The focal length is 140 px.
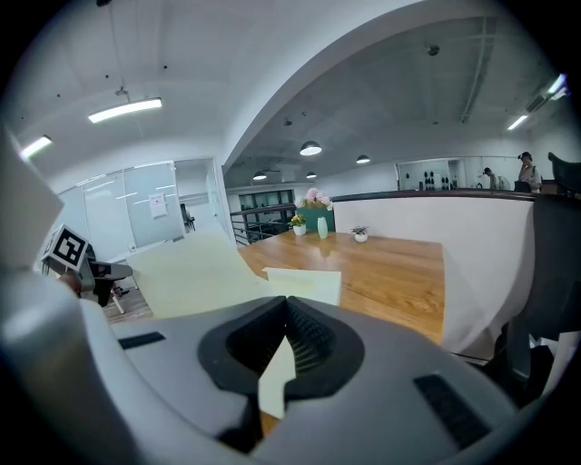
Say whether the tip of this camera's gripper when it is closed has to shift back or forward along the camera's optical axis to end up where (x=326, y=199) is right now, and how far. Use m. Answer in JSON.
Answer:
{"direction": "forward", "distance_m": 0.541}

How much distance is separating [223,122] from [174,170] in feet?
4.819

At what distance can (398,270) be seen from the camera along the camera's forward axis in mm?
357

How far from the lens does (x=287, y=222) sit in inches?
61.88

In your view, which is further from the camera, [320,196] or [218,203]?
[218,203]

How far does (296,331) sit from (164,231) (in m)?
3.314

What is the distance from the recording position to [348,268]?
0.440 meters

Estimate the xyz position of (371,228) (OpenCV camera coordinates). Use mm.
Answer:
(451, -9, 681)

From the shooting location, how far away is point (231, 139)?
2.199 metres

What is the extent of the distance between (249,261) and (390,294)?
1.932 feet

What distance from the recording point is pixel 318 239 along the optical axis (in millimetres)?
808

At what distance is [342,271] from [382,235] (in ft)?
1.276

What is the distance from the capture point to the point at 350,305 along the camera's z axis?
282mm

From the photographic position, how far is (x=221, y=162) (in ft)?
9.176

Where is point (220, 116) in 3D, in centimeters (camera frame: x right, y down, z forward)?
(-160.0, -264.4, 245.0)

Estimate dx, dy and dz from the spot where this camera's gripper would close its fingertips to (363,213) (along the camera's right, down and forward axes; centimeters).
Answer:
(41.7, -14.3, 59.1)

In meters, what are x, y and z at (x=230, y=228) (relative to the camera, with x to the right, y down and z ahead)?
(-1.384, -0.041, 3.085)

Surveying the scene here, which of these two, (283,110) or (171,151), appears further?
(283,110)

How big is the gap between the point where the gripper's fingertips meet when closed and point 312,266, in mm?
417

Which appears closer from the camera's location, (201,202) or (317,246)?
(317,246)

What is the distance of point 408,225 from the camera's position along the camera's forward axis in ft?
1.716

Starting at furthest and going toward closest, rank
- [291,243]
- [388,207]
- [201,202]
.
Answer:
1. [201,202]
2. [291,243]
3. [388,207]

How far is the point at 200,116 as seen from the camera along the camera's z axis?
2.262 m

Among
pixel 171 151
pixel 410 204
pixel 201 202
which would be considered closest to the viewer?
pixel 410 204

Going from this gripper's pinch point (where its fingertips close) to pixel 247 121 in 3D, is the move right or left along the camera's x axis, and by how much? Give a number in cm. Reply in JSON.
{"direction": "left", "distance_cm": 57.3}

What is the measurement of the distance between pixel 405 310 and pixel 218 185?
11.269ft

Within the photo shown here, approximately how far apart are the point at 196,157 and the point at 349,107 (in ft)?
12.534
